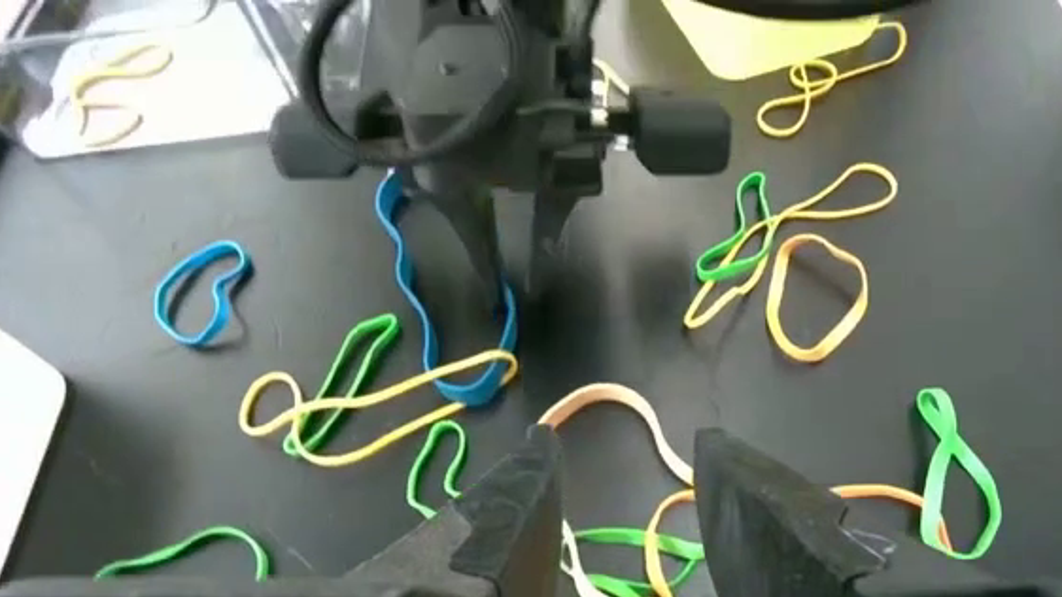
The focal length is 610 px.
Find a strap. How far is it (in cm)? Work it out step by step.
Location: (225, 248)
Opposite edges: (165, 331), (245, 251)
Size in pixels = √((245 - 165)² + (331 - 251)²) = 113 px
True size ≈ 6.0 cm
Distance from the camera = focal length × true size / size in pixels = 610 × 6.0 / 113 = 32.4 cm
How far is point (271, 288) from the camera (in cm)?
33.4
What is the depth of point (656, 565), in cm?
23.9
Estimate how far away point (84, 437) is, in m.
0.301
